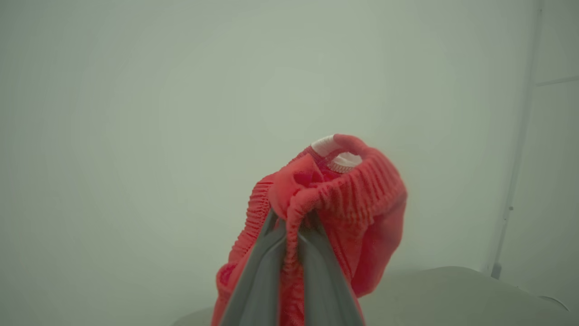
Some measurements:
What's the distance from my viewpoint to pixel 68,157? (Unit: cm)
50.0
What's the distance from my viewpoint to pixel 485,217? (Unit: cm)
83.2
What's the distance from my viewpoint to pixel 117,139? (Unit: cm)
52.8
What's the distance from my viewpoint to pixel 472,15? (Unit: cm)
61.2
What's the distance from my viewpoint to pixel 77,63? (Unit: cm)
47.4
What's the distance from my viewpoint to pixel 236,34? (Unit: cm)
56.6
